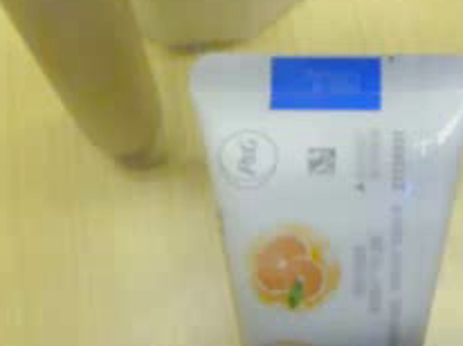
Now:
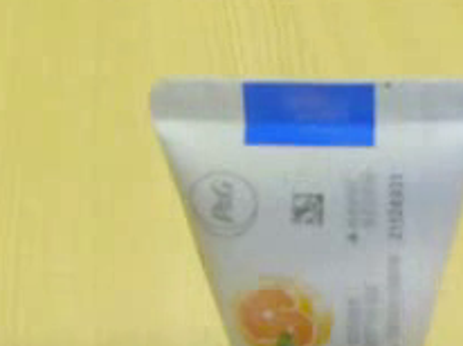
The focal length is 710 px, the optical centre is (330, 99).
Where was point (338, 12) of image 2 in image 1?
out of view
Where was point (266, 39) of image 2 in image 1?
out of view
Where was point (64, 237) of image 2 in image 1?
out of view
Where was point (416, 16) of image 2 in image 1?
out of view
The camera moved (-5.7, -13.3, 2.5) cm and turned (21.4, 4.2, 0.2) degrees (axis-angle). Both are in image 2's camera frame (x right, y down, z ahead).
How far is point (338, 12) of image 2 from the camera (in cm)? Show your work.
Match in image 1: out of view, so can't triangulate
Estimated depth ≈ 41.9 cm
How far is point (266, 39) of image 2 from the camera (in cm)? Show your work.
Match in image 1: out of view, so can't triangulate
Estimated depth ≈ 38.9 cm
